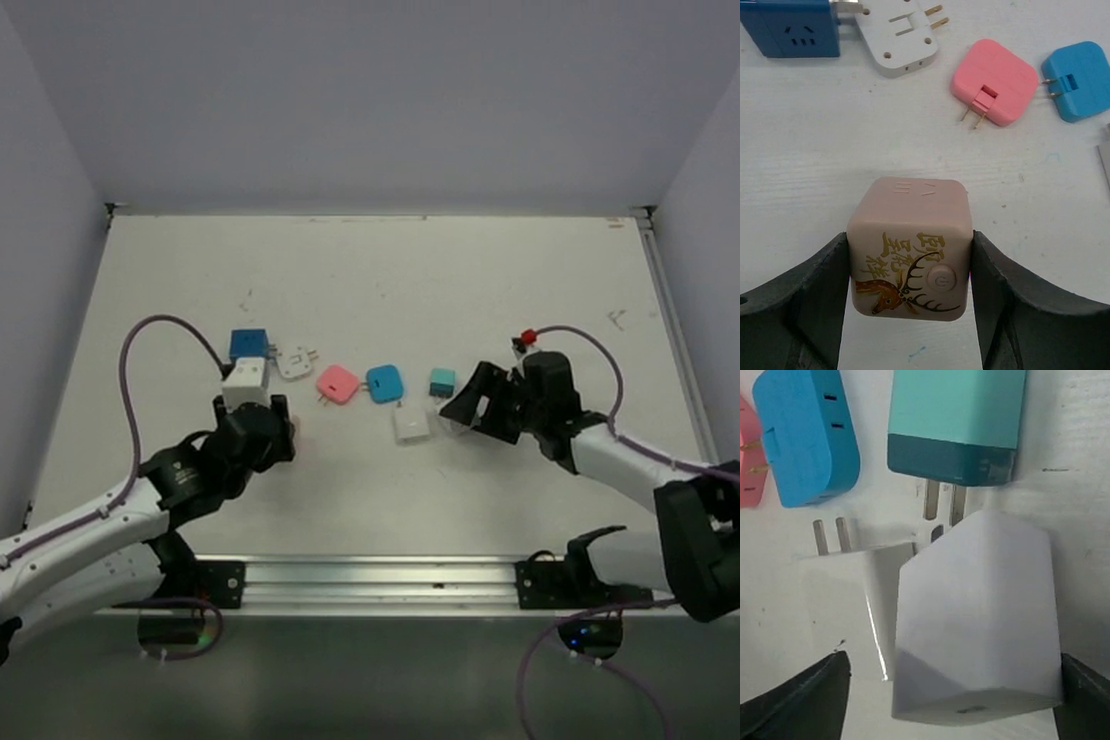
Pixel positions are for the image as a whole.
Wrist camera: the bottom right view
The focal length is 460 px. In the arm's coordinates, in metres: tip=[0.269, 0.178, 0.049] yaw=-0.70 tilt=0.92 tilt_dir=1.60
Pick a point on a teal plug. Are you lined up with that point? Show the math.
Teal plug: pixel (961, 406)
Where the gripper would land, going straight down: (948, 664)
Offset right in the image ≈ 0.002 m
Offset up in the image ≈ 0.079 m
Image right, in the arm's axes = (cos(yaw), sin(yaw)) = (cos(-0.70), sin(-0.70)) = (0.765, -0.644)
Image up, in the arm's axes = (-sin(yaw), cos(yaw)) = (0.644, 0.765)
Move = offset right · image right + offset up · image up = 0.002 · (0.765, -0.644) + 0.079 · (0.644, 0.765) = (0.052, 0.059) m
Target = tip + move = (0.269, 0.178) + (0.052, 0.059) = (0.321, 0.237) m
Distance to move = √(0.052² + 0.059²) = 0.079 m
Lined up (within 0.02 m)? 0.079 ≥ 0.02, so no
